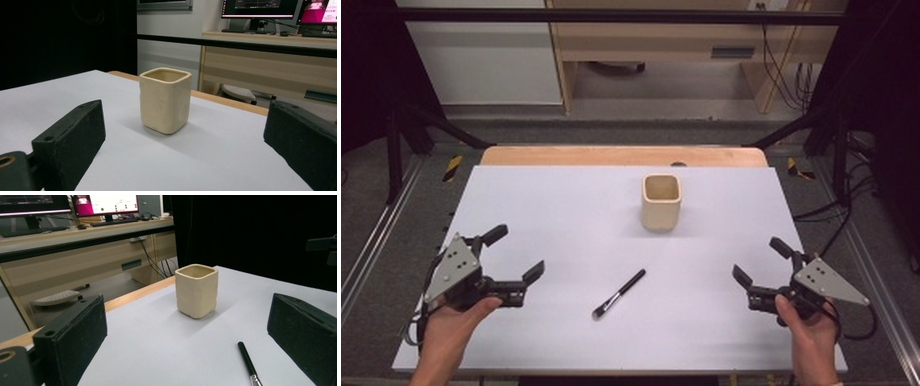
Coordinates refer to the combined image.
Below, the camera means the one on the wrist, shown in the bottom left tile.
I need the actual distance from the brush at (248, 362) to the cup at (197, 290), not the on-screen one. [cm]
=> 16.3
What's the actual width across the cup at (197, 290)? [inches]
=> 3.8
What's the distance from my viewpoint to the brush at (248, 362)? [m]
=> 0.282
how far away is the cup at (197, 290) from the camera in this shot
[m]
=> 0.371
